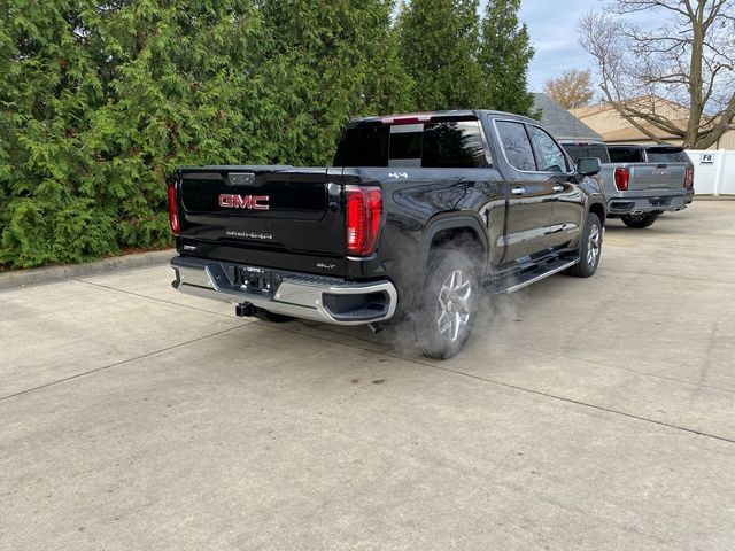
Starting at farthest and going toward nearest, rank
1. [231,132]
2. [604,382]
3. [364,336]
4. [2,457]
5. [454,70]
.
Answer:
[454,70], [231,132], [364,336], [604,382], [2,457]

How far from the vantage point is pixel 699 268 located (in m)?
8.22

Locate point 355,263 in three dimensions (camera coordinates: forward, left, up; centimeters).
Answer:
(361, 8, 8)

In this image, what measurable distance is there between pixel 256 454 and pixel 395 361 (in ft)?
5.41

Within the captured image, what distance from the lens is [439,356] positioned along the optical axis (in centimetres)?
435

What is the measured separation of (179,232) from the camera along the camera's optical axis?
4633mm

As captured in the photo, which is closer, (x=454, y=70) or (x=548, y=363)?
(x=548, y=363)

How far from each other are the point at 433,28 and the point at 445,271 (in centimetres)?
1191

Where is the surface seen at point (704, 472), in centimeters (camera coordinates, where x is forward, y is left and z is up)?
(287, -171, -100)

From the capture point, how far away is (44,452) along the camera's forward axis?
10.2 feet

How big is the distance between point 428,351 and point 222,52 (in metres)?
7.18

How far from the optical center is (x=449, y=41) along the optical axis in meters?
14.5

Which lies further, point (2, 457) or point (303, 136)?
point (303, 136)

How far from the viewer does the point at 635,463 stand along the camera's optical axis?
2959mm

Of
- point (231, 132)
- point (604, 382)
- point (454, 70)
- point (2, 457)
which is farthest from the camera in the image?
point (454, 70)

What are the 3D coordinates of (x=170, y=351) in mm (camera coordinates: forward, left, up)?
(4707, 1633, -633)

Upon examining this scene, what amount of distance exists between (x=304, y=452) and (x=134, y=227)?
6666mm

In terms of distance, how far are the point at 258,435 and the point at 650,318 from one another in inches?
164

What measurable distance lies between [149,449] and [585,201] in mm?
5707

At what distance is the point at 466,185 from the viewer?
4.44 meters

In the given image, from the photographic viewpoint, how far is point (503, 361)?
4445mm

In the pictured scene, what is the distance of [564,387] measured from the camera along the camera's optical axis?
3920 mm

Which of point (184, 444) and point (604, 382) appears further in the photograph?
point (604, 382)
